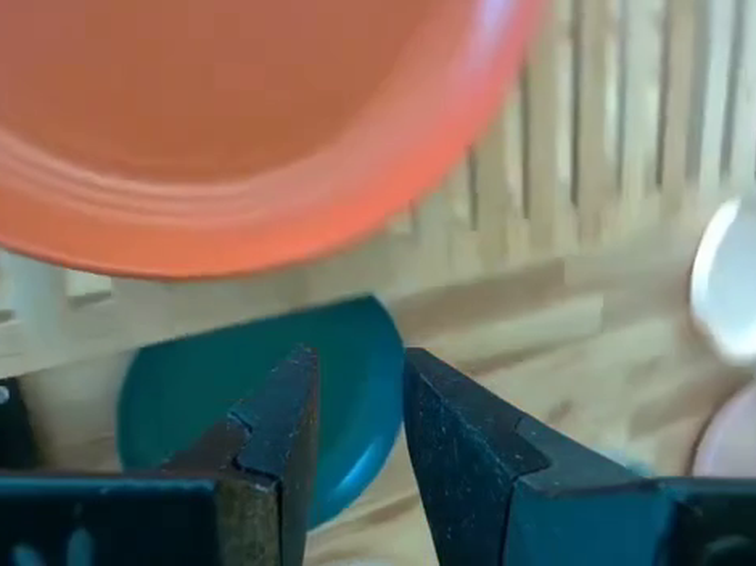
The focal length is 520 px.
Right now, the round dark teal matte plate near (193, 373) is 0.249 meters from the gripper tips.
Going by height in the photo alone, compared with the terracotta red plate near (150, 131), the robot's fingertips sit lower.
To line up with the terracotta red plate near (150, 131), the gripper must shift left.
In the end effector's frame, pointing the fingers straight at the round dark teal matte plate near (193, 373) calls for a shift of 0.093 meters left and 0.116 meters down.
